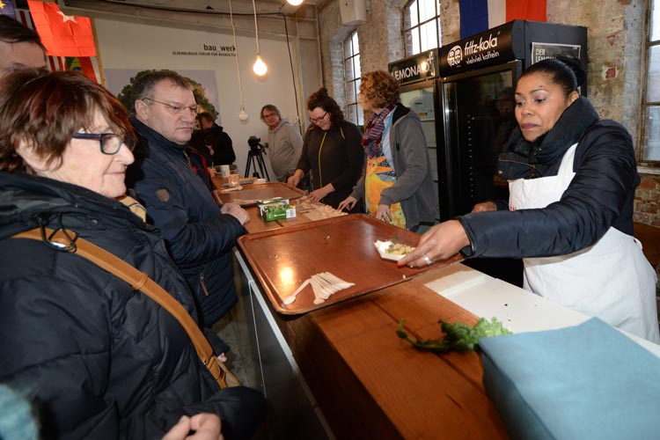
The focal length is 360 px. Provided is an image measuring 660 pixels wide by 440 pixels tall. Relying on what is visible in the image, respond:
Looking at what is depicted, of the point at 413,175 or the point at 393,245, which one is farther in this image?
the point at 413,175

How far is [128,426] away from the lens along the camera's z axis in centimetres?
84

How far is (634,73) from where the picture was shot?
3.35m

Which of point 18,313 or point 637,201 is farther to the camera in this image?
point 637,201

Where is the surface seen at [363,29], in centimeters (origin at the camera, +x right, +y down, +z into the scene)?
(68, -383, 719)

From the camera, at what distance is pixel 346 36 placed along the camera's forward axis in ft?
27.6

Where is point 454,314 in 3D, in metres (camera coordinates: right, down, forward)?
(0.38, 0.29, 1.09)

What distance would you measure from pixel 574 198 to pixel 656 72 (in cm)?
350

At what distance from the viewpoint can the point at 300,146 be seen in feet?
18.9

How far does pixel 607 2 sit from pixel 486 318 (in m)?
3.76

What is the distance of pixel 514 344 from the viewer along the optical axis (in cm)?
68

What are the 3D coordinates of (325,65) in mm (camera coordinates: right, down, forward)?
(-121, -3861, 8938)

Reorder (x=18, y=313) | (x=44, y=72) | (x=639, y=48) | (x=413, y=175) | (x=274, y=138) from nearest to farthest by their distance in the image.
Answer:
(x=18, y=313), (x=44, y=72), (x=413, y=175), (x=639, y=48), (x=274, y=138)

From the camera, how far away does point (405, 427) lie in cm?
71

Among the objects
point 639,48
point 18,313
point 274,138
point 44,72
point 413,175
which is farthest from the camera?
point 274,138

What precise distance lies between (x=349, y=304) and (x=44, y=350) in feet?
2.67

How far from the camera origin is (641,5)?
3234mm

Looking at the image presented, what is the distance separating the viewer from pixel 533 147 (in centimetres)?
162

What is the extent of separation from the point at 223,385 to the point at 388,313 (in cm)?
63

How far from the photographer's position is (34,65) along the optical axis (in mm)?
1810

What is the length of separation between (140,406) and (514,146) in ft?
5.98

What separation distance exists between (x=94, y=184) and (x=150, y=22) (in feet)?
27.8

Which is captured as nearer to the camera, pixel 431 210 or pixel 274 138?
pixel 431 210
